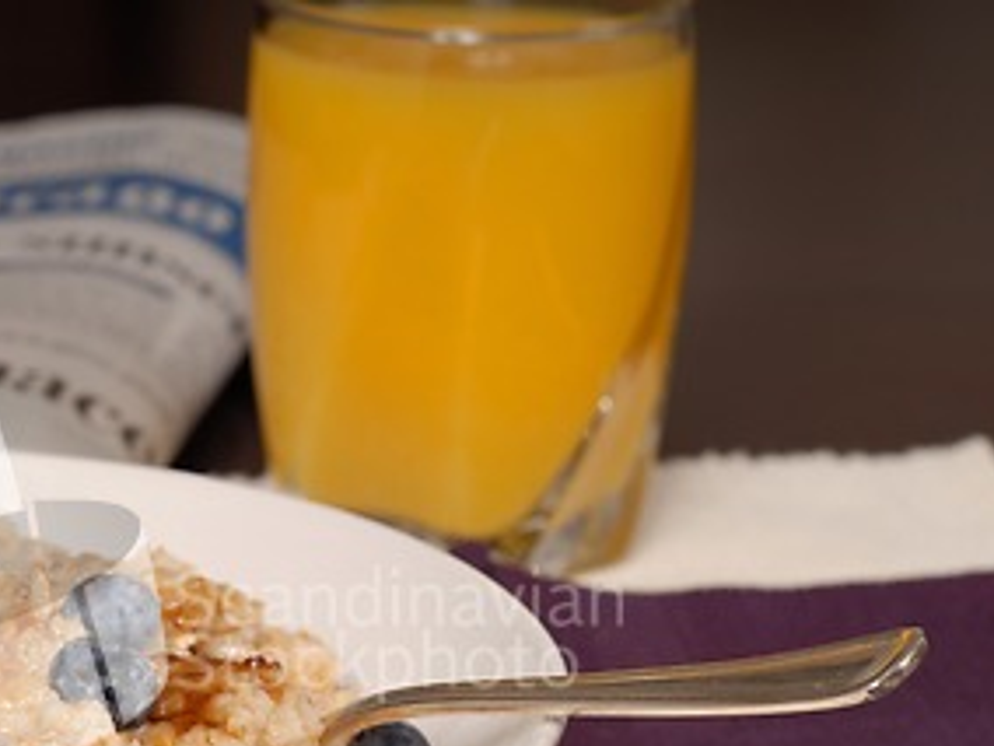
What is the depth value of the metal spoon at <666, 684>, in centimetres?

52.4

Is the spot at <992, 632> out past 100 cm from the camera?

No

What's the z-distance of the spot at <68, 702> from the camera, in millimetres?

528

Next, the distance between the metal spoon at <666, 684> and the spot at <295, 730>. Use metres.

0.056

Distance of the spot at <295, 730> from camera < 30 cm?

No

